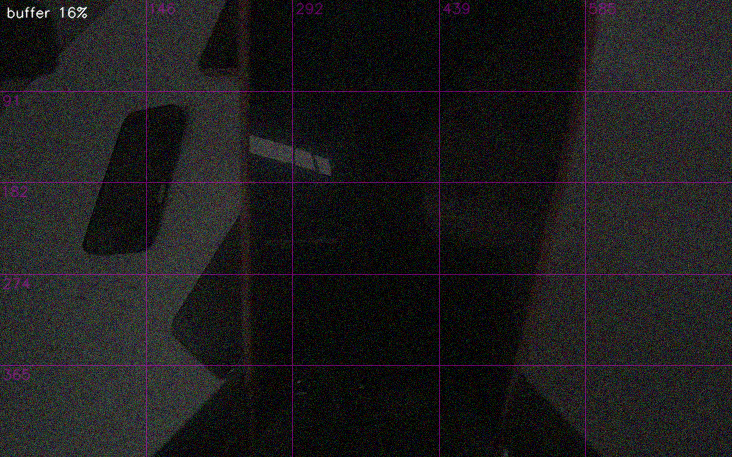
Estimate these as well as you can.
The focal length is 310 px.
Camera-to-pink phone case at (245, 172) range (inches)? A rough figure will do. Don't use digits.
Three inches.

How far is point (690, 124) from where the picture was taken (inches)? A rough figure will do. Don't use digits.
Nine inches.

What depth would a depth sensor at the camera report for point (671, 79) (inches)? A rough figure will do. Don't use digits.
Nine inches.

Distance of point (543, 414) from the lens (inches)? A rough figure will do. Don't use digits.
Three inches.

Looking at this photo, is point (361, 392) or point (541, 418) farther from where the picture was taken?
Point (361, 392).

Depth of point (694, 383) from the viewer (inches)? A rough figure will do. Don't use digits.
Seven inches.

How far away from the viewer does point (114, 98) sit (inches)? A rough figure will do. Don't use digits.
Fifteen inches.

